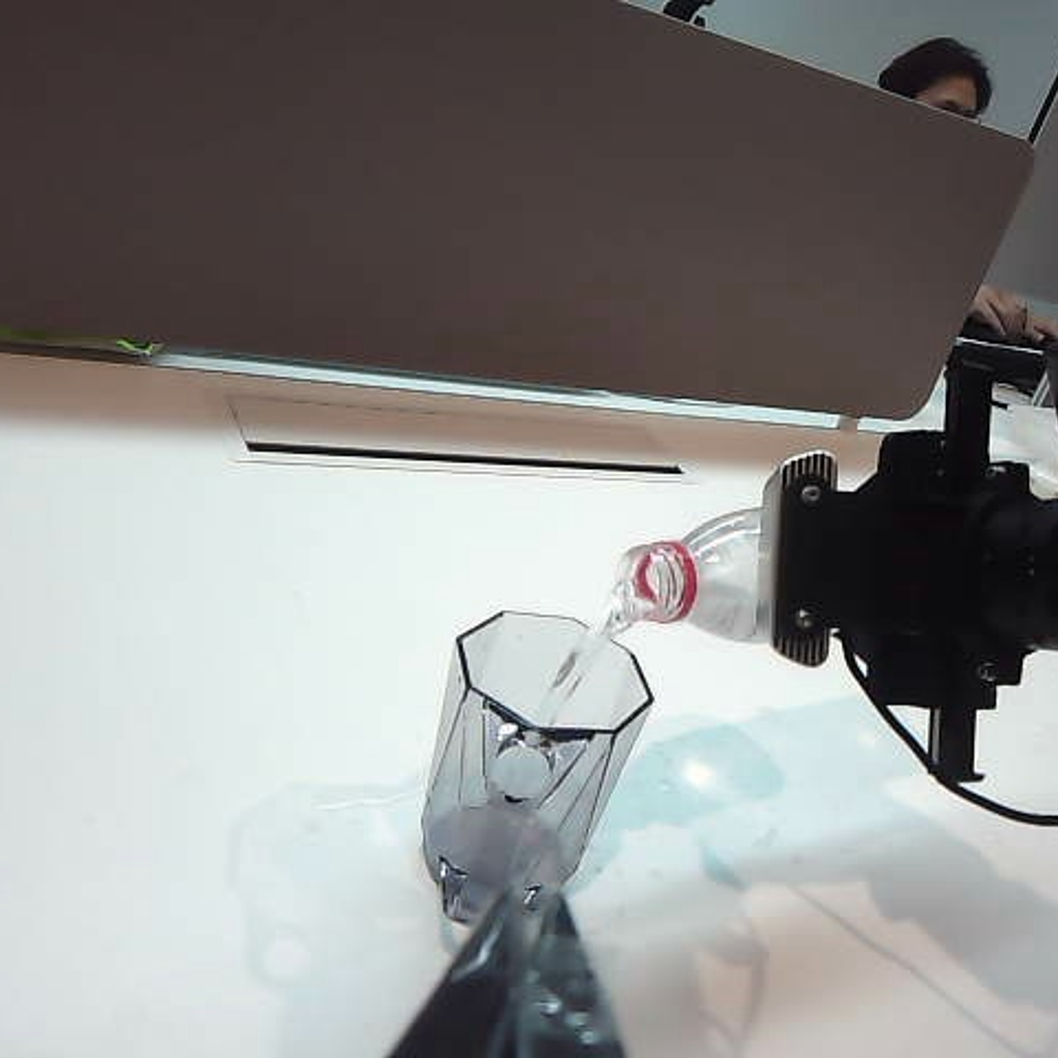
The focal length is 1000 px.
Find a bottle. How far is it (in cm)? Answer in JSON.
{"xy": [706, 578], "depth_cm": 41.1}
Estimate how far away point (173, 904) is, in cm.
37.9
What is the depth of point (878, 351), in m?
1.110
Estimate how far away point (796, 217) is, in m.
0.959
